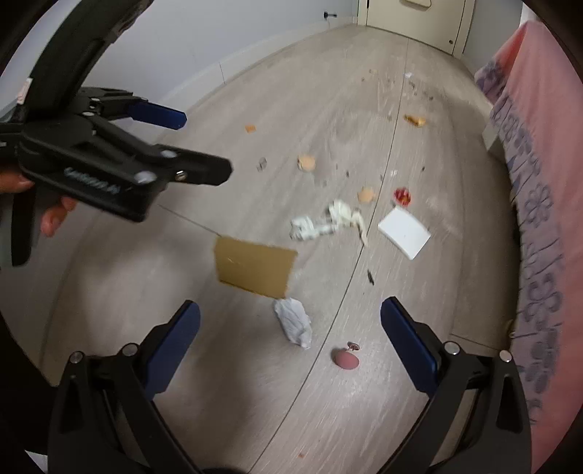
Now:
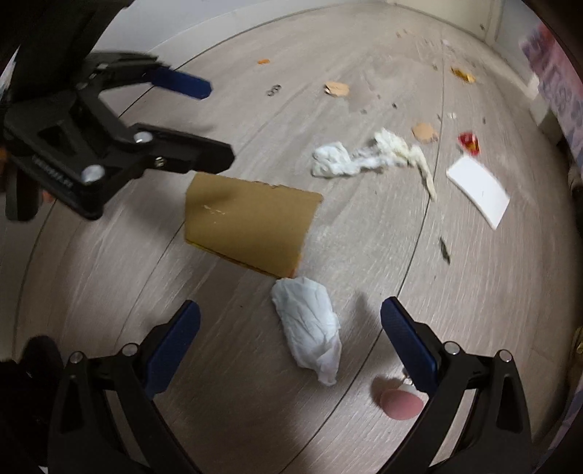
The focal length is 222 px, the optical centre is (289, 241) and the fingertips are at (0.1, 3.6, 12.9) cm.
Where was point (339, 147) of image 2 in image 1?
[307, 218]
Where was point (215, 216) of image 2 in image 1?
[235, 265]
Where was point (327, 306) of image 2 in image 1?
[303, 311]
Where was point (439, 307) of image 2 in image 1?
[366, 309]
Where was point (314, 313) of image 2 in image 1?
[297, 316]
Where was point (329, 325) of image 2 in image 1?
[305, 321]
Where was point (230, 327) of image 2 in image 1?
[252, 326]
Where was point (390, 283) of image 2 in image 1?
[336, 298]
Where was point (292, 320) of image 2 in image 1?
[286, 319]
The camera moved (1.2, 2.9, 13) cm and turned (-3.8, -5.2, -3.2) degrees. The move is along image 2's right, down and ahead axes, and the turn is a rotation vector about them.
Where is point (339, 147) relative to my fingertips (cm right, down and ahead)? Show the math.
Same point in image 1: (307, 218)
Lens distortion: too large to triangulate
Depth ≈ 16.6 cm
Right of the camera ≈ 4.1 cm
Down from the camera ≈ -7.7 cm
From the fingertips = (right, down, depth) - fingertips = (4.1, -7.7, 16.6) - (0.1, 3.6, 12.9) = (4.0, -11.3, 3.7) cm
Is that point where the fingertips would close? no
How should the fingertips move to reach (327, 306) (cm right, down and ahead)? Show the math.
Same point in image 1: (303, 311)
Lens distortion: small
Without the rotation = (303, 311) rotated by (3.8, 5.2, 3.2) degrees = (319, 297)
Parallax in y = 297 - 306 = -9 px, too small to triangulate
Depth ≈ 12.0 cm
Right of the camera = (x - centre x) · depth / focal length = (327 - 289) · 12.0 / 222 = 2.1 cm
Down from the camera = (y - centre y) · depth / focal length = (306 - 241) · 12.0 / 222 = 3.5 cm
From the fingertips = (right, down, depth) - fingertips = (2.1, 3.5, 12.0) - (0.1, 3.6, 12.9) = (2.0, -0.1, -0.9) cm
Is that point where the fingertips would close? maybe
